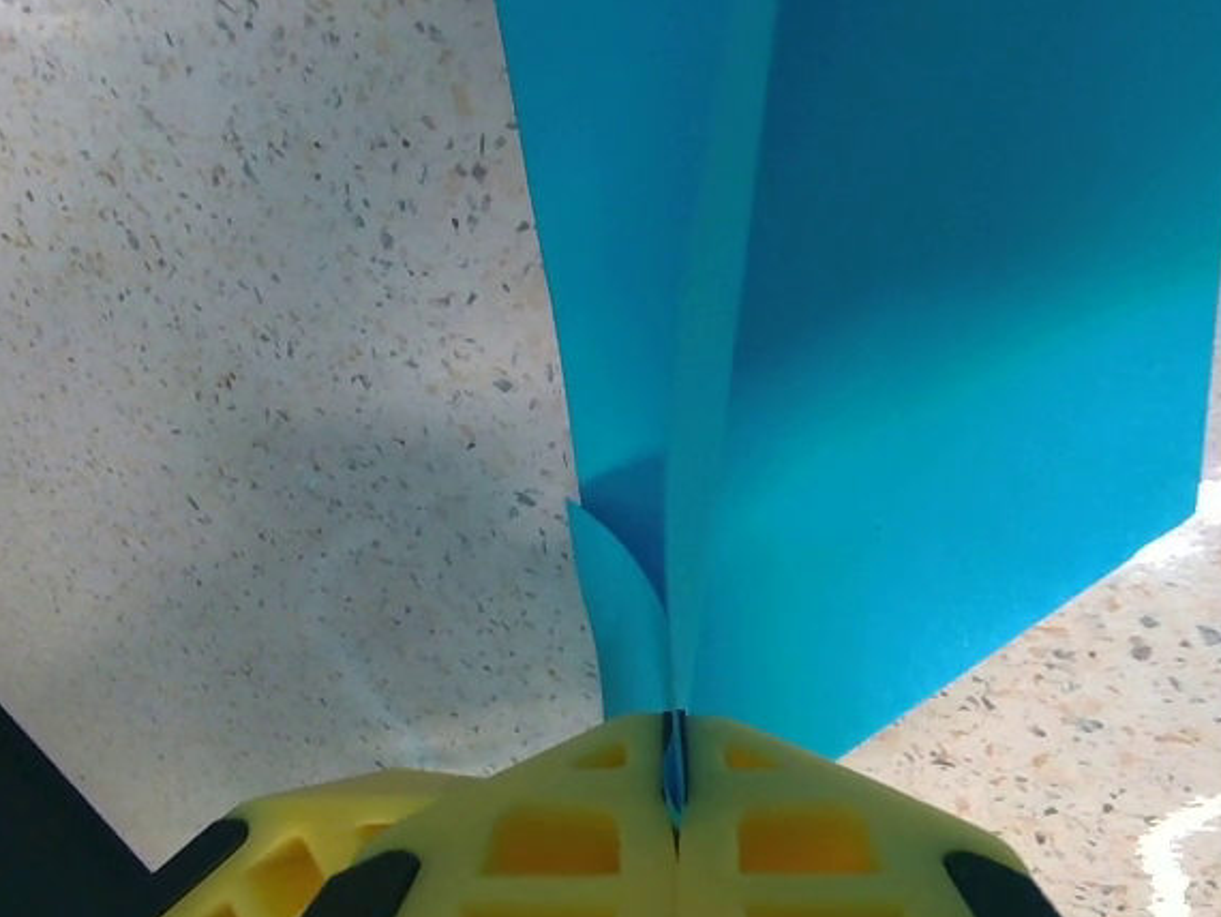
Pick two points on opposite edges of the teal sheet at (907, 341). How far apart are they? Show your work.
Real span ~ 9.7 cm
Opposite edges: (560, 341), (1211, 341)
Span in the image = 1211 - 560 = 651 px
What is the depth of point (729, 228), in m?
0.119
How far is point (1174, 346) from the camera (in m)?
0.101
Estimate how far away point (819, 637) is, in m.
0.145
